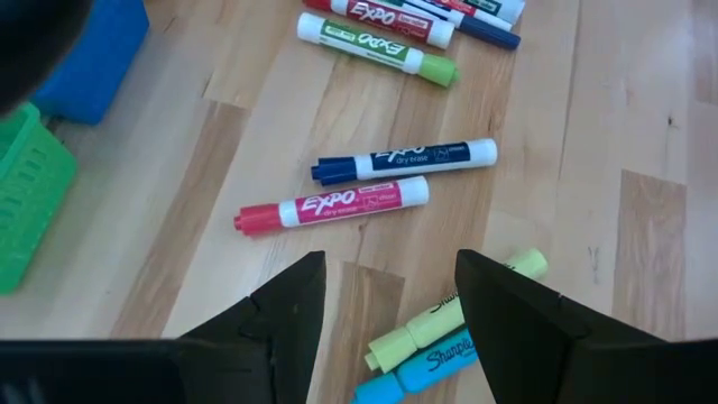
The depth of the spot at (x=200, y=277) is 22.3 centimetres.
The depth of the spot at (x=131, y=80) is 25.9 centimetres.
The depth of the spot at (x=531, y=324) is 6.9 centimetres.
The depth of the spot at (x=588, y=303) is 22.8 centimetres.
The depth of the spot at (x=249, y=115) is 25.6 centimetres.
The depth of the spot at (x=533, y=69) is 27.6 centimetres.
